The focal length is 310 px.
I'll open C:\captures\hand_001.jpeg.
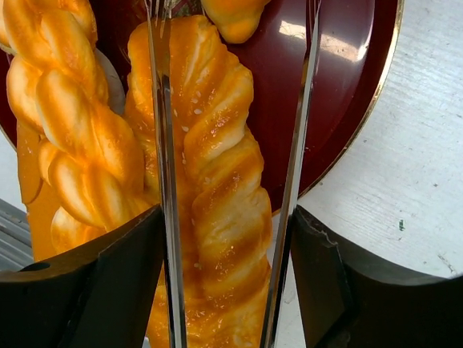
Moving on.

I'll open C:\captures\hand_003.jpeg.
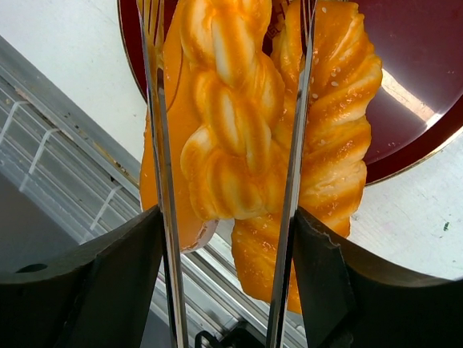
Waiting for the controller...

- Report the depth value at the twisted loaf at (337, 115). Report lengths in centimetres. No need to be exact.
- 21 cm
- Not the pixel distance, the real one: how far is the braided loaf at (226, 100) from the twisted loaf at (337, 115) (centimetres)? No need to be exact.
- 8 cm
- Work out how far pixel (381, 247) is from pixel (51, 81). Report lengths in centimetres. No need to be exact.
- 37 cm
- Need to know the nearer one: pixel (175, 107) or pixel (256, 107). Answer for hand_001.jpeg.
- pixel (175, 107)
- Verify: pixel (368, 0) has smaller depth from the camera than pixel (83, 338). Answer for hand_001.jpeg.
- no
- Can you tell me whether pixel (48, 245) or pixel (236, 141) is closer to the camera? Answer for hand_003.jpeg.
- pixel (236, 141)
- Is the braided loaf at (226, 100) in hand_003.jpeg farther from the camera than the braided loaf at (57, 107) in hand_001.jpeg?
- yes
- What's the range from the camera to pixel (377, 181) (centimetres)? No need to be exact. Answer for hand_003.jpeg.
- 24 cm
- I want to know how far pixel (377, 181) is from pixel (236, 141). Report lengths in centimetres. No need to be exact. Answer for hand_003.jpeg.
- 12 cm
